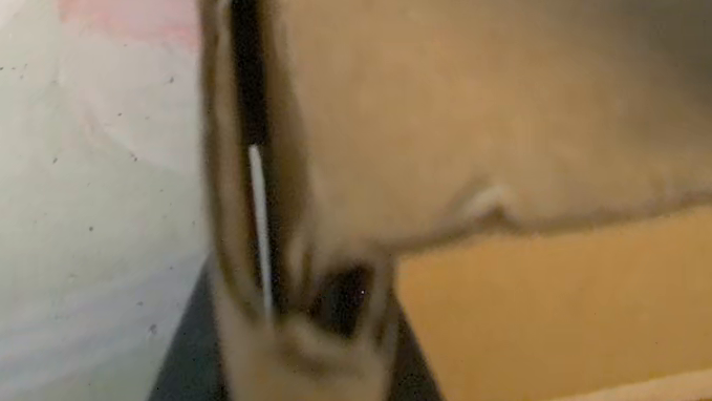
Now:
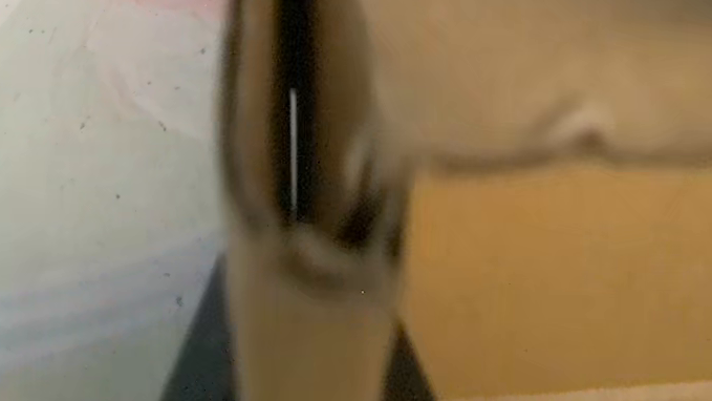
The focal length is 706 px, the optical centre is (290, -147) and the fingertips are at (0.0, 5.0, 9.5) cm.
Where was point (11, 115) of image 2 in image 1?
out of view
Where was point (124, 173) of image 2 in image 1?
[97, 205]
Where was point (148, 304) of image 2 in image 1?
[123, 334]
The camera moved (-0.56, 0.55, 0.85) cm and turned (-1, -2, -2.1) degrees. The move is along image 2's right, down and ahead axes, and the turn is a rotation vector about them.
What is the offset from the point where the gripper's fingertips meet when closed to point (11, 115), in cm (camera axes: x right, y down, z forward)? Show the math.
Same point in image 1: out of view, so can't triangulate
Depth ~ 22.6 cm
Right of the camera ~ -8.9 cm
Down from the camera ~ 7.8 cm
Offset = (right, down, depth) - fingertips = (-8.9, 7.8, 22.6) - (0.0, 5.0, 9.5) = (-8.9, 2.8, 13.1) cm
Is that point where the fingertips would close? no
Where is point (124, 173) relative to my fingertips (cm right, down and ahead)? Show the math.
Same point in image 1: (97, 205)
Lens distortion: small, but non-square pixels can throw off triangulation
Depth ~ 21.1 cm
Right of the camera ~ -5.0 cm
Down from the camera ~ 8.9 cm
Offset = (right, down, depth) - fingertips = (-5.0, 8.9, 21.1) - (0.0, 5.0, 9.5) = (-5.0, 3.9, 11.6) cm
Is that point where the fingertips would close? no
